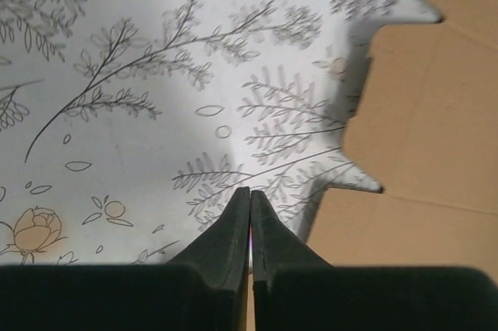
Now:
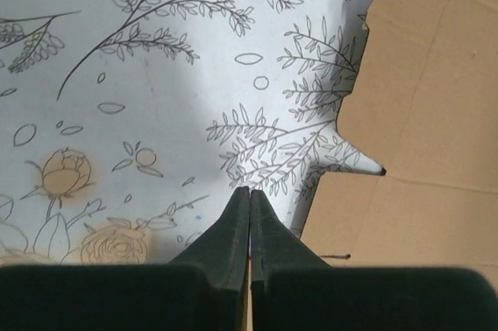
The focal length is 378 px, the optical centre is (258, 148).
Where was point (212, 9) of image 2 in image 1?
[170, 68]
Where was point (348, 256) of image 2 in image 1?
hidden
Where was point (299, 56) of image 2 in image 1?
[259, 104]
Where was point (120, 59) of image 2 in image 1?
[84, 121]
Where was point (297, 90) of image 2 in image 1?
[259, 136]
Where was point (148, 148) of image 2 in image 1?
[117, 201]
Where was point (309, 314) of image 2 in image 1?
on the gripper
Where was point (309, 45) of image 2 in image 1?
[268, 94]
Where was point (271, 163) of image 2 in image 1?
hidden
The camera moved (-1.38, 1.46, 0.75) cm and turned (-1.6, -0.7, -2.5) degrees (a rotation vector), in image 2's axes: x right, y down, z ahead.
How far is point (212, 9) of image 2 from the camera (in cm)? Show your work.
Match in image 1: (170, 68)
Lens distortion: small
Corrected for the turn = (170, 68) rotated by (1.6, 0.7, 2.5) degrees = (178, 53)
Shift in y = 53 - 9 = 44 px
Pixels from centre = 53 - 148 = -95 px
Depth = (focal length * move down - pixels from centre * move ahead) / shift = (378 * 1.46 - (-95) * 0.75) / 44 = (551.88 - (-71.25)) / 44 = 623.13 / 44 = 14.2 cm
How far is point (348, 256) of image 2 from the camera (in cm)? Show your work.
Match in image 1: hidden, so can't triangulate
Depth: about 19.8 cm
